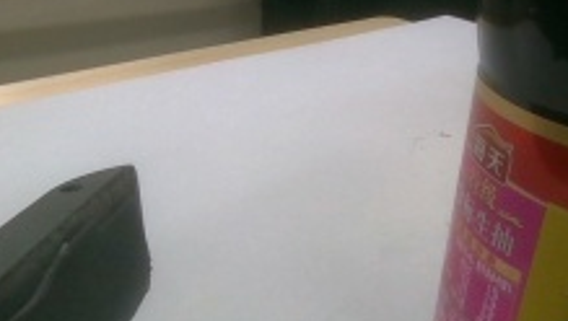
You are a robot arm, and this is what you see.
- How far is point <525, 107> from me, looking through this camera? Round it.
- Roughly 0.11 m.
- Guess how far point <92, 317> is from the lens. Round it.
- Close to 0.08 m.
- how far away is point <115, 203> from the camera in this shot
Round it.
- 0.09 m or so.
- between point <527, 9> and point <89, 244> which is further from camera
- Farther: point <527, 9>
